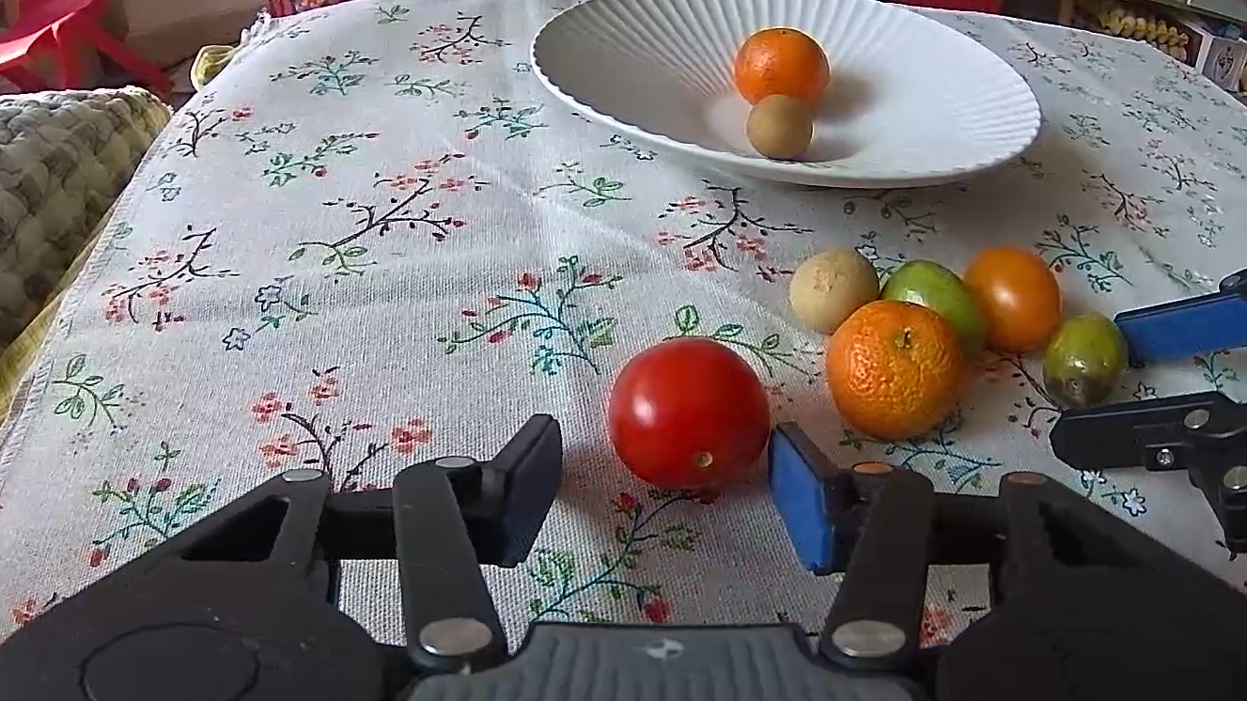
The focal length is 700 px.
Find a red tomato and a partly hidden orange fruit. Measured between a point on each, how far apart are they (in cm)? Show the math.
Red tomato: at (687, 416), depth: about 14.5 cm
Partly hidden orange fruit: at (896, 366), depth: about 16.2 cm
Difference in the image plane: about 5.2 cm
Depth difference = 16.2 - 14.5 = 1.7 cm
Straight-line distance = sqrt(difference in the image plane^2 + depth difference^2) = sqrt(5.2^2 + 1.7^2) = 5.5 cm
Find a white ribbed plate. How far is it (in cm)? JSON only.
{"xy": [917, 106], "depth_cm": 29.4}
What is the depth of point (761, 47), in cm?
29.0
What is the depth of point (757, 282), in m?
0.219
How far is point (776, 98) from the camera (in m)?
0.264
